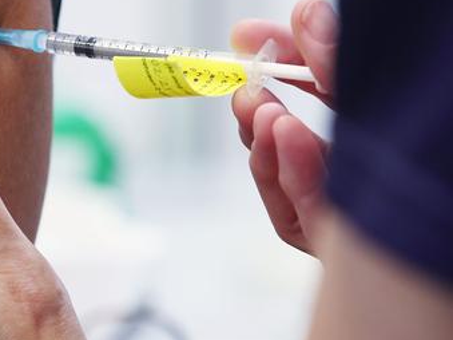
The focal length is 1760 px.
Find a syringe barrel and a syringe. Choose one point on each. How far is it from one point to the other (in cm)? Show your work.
Syringe barrel: pixel (108, 47), depth ≈ 69.6 cm
Syringe: pixel (139, 50), depth ≈ 69.5 cm
Difference across the image ≈ 1.2 cm
Depth difference = 69.6 - 69.5 = 0.1 cm
Distance = √(difference across the image² + depth difference²) = √(1.2² + 0.1²) = 1.2 cm
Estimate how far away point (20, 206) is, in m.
0.69
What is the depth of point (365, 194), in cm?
41.8
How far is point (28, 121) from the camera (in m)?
0.68
